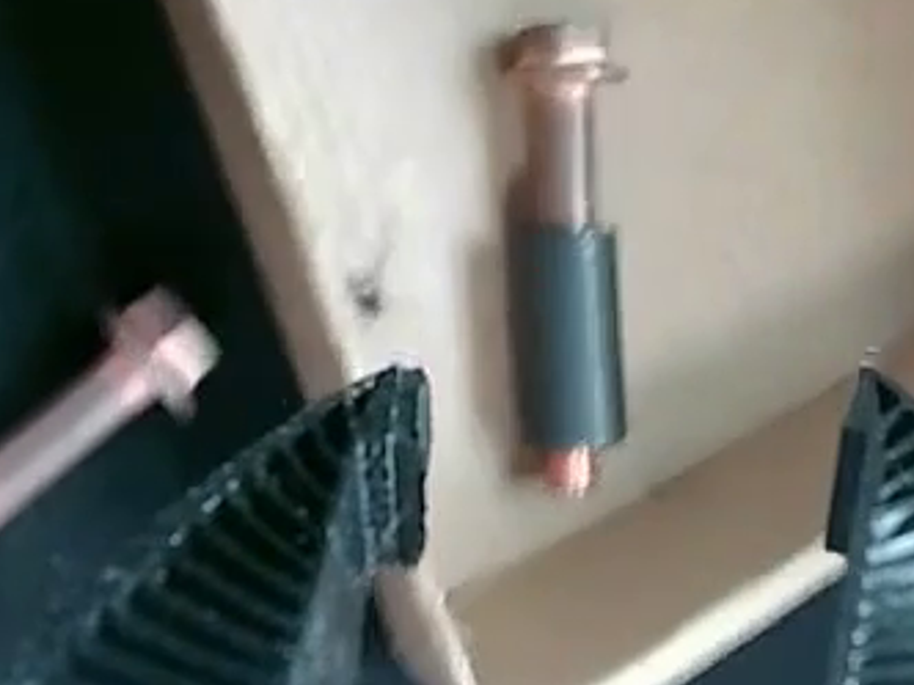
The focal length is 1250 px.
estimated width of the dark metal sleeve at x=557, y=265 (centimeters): 1.9
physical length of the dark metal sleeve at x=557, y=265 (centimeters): 3.9
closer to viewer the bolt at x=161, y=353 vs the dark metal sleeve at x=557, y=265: bolt
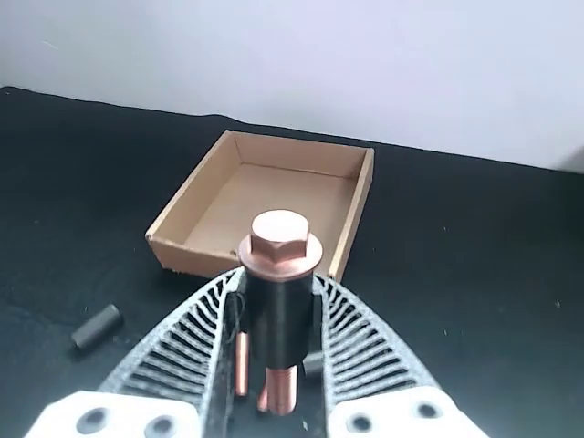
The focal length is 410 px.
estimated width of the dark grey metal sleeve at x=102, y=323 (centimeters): 1.7
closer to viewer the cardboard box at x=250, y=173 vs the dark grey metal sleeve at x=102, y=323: dark grey metal sleeve
